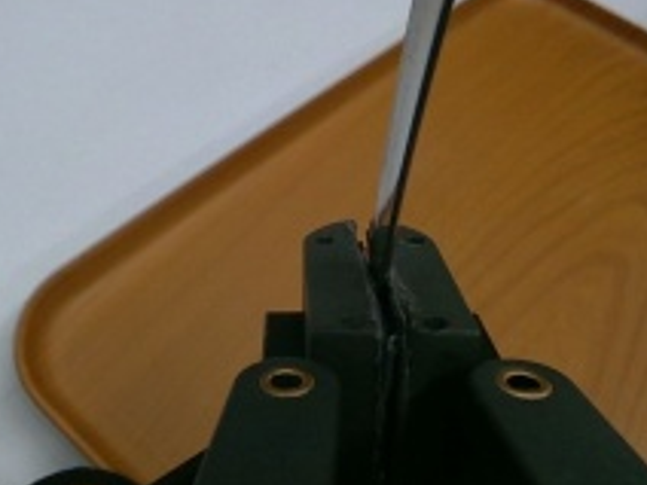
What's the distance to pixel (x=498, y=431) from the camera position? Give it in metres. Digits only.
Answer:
0.065
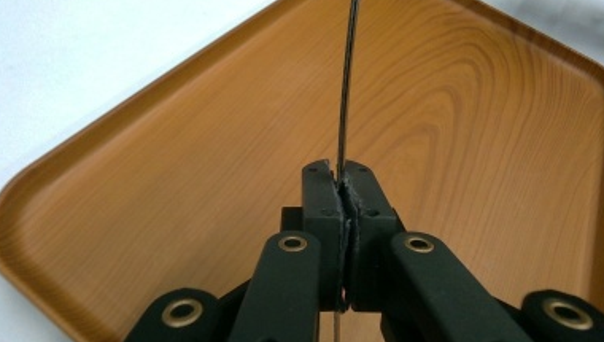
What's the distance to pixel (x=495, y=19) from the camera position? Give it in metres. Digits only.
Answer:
0.318
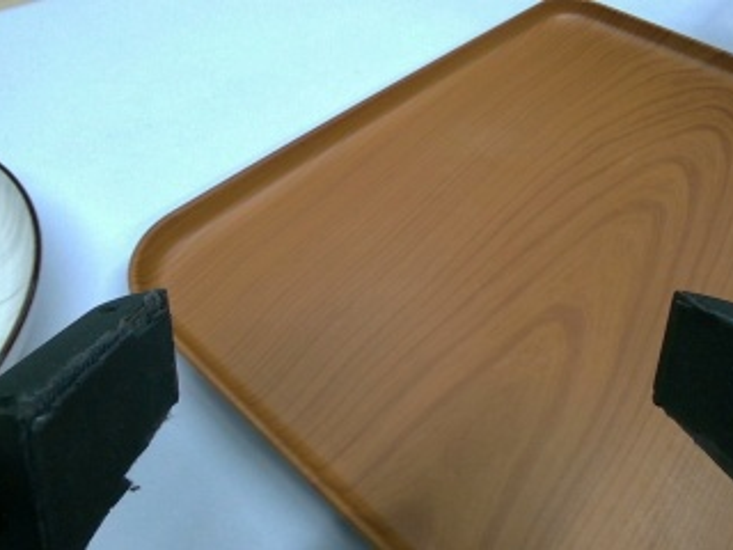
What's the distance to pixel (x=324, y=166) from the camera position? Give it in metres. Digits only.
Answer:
0.245
